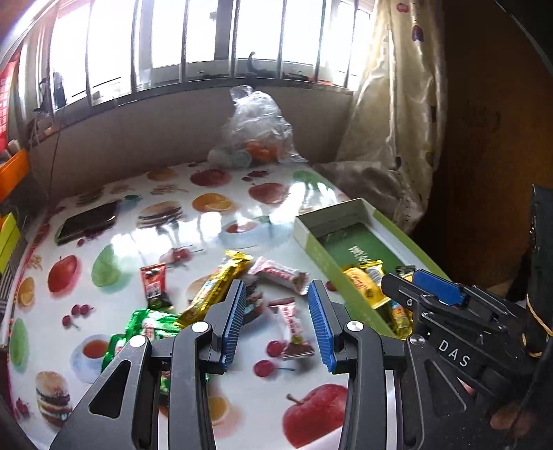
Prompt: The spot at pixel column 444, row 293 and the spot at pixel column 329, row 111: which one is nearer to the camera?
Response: The spot at pixel column 444, row 293.

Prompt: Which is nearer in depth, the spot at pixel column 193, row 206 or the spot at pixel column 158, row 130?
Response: The spot at pixel column 193, row 206.

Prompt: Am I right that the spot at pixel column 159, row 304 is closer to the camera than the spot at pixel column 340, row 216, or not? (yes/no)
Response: Yes.

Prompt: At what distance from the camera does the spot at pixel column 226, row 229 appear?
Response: Approximately 13.2 inches.

